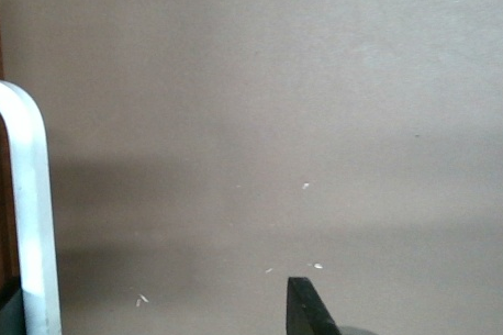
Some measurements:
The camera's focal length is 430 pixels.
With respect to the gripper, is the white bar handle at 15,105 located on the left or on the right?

left

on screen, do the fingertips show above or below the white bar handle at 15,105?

below

